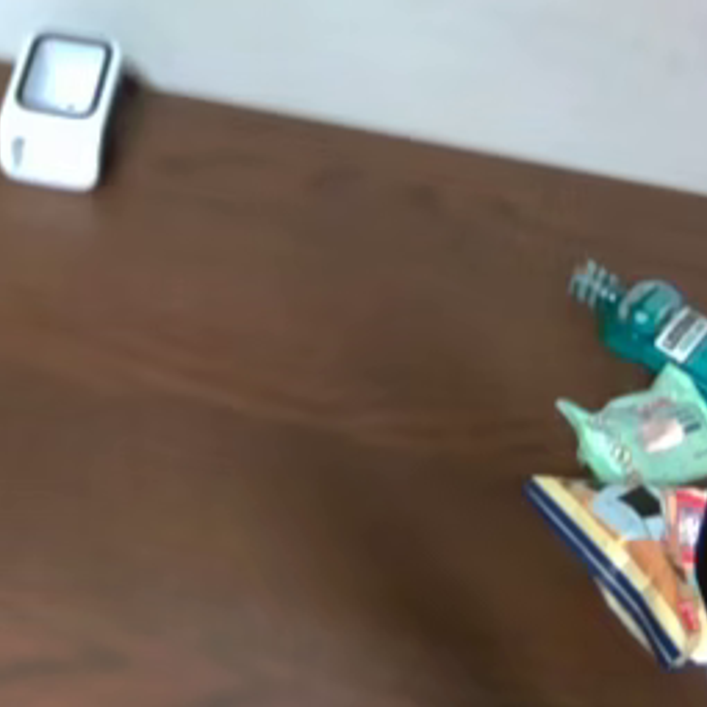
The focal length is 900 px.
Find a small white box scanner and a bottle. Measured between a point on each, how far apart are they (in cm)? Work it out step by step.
Small white box scanner: at (62, 87), depth ≈ 76.5 cm
Bottle: at (655, 328), depth ≈ 68.4 cm
Difference in the image plane ≈ 50.6 cm
Depth difference = 76.5 - 68.4 = 8.1 cm
Distance = sqrt(difference in the image plane^2 + depth difference^2) = sqrt(50.6^2 + 8.1^2) = 51.2 cm
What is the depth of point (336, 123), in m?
0.88
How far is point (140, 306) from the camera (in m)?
0.70
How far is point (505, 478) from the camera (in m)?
0.62
